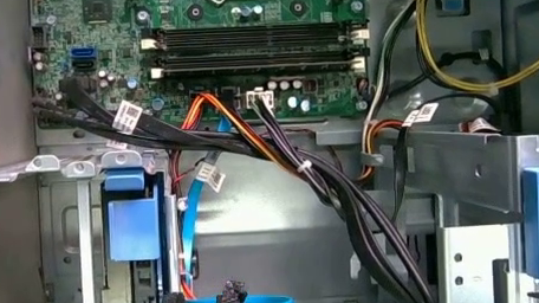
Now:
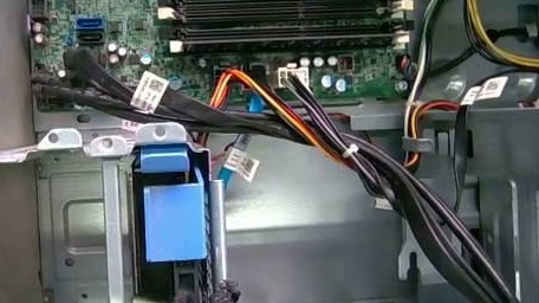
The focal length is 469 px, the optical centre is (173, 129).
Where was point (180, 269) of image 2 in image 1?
[139, 267]
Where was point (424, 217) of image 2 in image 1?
[360, 226]
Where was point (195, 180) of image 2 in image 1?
[152, 196]
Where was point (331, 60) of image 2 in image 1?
[296, 84]
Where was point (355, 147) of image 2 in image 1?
[308, 162]
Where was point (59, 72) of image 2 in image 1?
[57, 95]
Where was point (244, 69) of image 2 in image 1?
[217, 92]
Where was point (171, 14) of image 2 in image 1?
[153, 45]
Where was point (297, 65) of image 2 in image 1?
[264, 89]
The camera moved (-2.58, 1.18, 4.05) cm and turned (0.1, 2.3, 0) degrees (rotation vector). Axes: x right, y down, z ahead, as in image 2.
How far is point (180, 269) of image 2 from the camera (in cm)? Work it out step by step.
In image 1: (139, 267)
Lens distortion: small
Without the rotation = (139, 267) rotated by (-0.1, -2.3, 0) degrees = (120, 268)
Parallax in x = 120 - 180 = -60 px
Pixels from centre = 120 - 173 = -53 px
Depth = (focal length × move right - pixels from centre × move ahead) / parallax = (469 × (-2.58) - (-53) × 4.05) / (-60) = (-1210.02 - (-214.65)) / (-60) = -995.37 / (-60) = 16.6 cm
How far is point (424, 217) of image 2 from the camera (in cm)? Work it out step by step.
In image 1: (360, 226)
Lens distortion: small
Without the rotation = (360, 226) rotated by (-0.1, -2.3, 0) degrees = (339, 225)
Parallax in x = 339 - 424 = -85 px
Pixels from centre = 339 - 173 = 166 px
Depth = (focal length × move right - pixels from centre × move ahead) / parallax = (469 × (-2.58) - 166 × 4.05) / (-85) = (-1210.02 - 672.3) / (-85) = -1882.32 / (-85) = 22.1 cm
